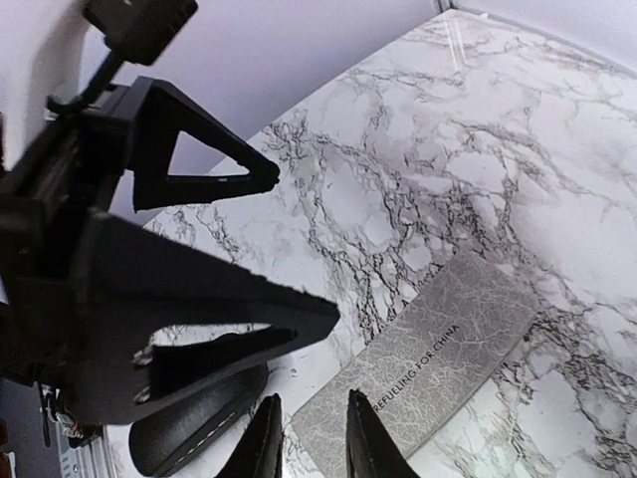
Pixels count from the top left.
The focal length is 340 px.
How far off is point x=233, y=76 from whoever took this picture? 43.1 cm
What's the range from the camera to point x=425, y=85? 36.1 cm
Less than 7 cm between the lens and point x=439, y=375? no
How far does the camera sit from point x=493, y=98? 30.6 cm
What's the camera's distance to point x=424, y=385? 17.0 cm
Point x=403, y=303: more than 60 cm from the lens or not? no
